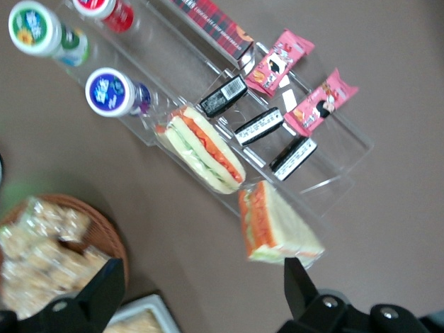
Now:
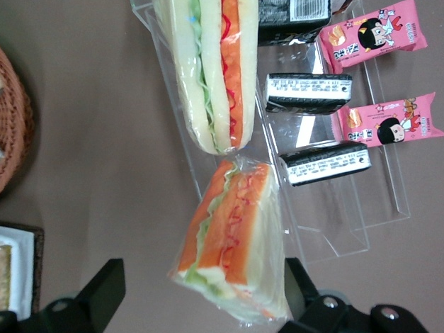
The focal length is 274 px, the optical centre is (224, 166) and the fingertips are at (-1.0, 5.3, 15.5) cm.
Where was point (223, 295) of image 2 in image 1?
[275, 256]
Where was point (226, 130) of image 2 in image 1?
[231, 178]
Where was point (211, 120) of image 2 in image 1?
[222, 180]
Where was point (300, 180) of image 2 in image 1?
[285, 175]
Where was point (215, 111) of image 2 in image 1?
[221, 174]
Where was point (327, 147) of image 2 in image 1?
[289, 149]
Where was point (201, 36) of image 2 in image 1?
[196, 153]
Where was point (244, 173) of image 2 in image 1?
[253, 193]
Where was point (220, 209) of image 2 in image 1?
[251, 218]
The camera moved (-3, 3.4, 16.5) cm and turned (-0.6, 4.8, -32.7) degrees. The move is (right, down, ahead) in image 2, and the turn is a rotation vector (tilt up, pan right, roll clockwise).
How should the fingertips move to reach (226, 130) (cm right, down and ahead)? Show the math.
In image 1: (231, 178)
Lens distortion: small
With the camera's turn undone = (231, 178) rotated by (0.6, -4.8, 32.7) degrees = (202, 171)
Disparity in y = 171 − 130 = 41 px
Pixels from centre = 171 − 166 = 5 px
Depth = (focal length × move down − pixels from centre × move ahead) / disparity = (274 × 3.4 − 5 × 16.5) / 41 = (931.6 − 82.5) / 41 = 849.1 / 41 = 20.7 cm
Right of the camera = (x − centre x) × depth / focal length = (226 − 224) × 20.7 / 274 = 0.2 cm
Down from the camera = (y − centre y) × depth / focal length = (130 − 166) × 20.7 / 274 = -2.7 cm
From the fingertips = (right, down, depth) − fingertips = (0.2, -2.7, 20.7) − (-1.0, 5.3, 15.5) = (1.2, -8.0, 5.2) cm
Between the fingers? no
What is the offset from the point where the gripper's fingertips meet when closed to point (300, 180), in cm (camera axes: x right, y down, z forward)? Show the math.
In image 1: (285, 175)
Lens distortion: small
With the camera's turn undone = (285, 175) rotated by (0.6, -4.8, 32.7) degrees = (249, 197)
Disparity in x = 249 − 300 = -51 px
Pixels from centre = 249 − 224 = 25 px
Depth = (focal length × move right − pixels from centre × move ahead) / disparity = (274 × (-3) − 25 × 16.5) / (-51) = (-822 − 412.5) / (-51) = -1234.5 / (-51) = 24.2 cm
Right of the camera = (x − centre x) × depth / focal length = (300 − 224) × 24.2 / 274 = 6.7 cm
Down from the camera = (y − centre y) × depth / focal length = (180 − 166) × 24.2 / 274 = 1.2 cm
From the fingertips = (right, down, depth) − fingertips = (6.7, 1.2, 24.2) − (-1.0, 5.3, 15.5) = (7.7, -4.1, 8.7) cm
Between the fingers? no
